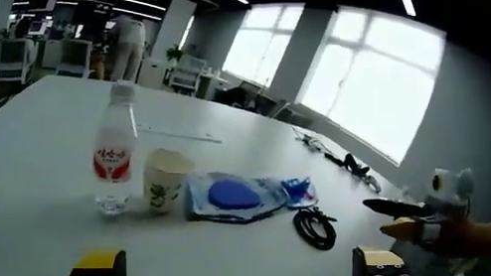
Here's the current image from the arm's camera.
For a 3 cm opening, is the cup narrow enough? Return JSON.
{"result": false}
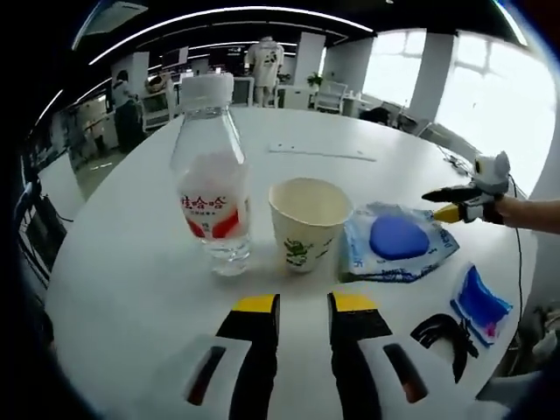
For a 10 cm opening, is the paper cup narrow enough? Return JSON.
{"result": true}
